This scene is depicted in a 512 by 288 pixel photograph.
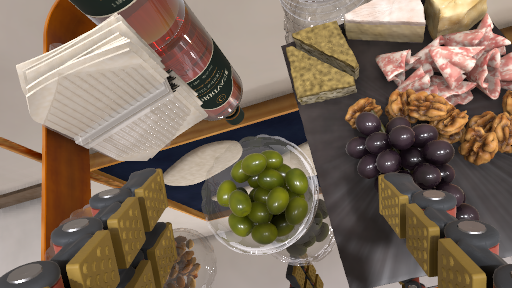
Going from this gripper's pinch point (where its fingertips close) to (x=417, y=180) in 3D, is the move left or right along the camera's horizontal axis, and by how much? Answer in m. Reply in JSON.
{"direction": "right", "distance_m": 0.095}

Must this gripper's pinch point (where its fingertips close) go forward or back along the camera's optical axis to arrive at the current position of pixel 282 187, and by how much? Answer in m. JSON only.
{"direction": "forward", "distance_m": 0.111}

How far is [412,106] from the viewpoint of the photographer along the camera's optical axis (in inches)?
10.89

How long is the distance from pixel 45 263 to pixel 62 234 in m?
0.02

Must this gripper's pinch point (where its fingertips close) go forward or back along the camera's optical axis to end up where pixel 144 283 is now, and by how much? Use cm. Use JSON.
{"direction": "back", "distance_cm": 2.2}

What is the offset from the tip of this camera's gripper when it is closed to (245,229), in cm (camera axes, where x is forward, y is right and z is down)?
(9.3, -1.4, 2.5)

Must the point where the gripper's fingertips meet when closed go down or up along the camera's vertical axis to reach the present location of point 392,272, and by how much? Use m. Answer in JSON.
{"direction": "down", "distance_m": 0.057}

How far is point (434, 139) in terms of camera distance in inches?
10.33

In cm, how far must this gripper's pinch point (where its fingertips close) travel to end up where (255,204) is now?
9.6

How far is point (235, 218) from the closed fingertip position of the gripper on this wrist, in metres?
0.10

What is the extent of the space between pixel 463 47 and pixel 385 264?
162 millimetres

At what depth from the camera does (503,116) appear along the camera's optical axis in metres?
0.26

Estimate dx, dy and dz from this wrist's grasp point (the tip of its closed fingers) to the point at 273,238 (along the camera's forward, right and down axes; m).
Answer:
(0.087, 0.004, 0.030)

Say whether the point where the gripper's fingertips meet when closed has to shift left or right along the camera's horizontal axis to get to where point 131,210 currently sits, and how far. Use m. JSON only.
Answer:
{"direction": "left", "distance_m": 0.050}

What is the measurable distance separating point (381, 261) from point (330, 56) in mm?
159

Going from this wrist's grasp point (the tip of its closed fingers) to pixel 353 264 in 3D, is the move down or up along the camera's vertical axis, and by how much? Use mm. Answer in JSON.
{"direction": "down", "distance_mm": 54}

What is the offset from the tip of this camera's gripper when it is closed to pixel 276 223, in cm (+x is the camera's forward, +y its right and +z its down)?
(9.6, 0.6, 2.2)

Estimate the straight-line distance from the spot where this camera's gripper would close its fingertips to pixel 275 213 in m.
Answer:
0.09

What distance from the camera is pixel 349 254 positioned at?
0.28 m

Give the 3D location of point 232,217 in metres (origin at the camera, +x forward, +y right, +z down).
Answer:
(0.264, -0.016, 0.049)
